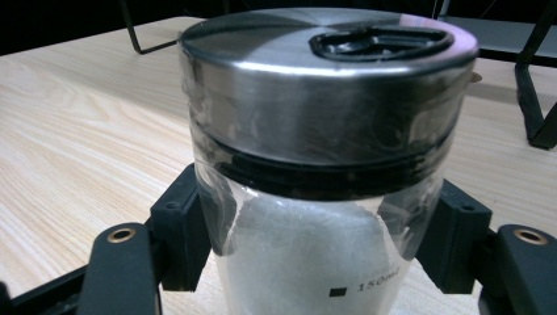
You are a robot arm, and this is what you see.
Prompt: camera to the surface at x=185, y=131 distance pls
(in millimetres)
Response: 254 millimetres

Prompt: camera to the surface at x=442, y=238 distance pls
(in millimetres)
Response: 73 millimetres

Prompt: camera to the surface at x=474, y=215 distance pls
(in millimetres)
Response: 68 millimetres

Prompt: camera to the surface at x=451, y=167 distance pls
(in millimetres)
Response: 212 millimetres

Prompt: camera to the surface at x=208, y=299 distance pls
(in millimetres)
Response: 130 millimetres

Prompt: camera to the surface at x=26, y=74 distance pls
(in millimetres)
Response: 373 millimetres

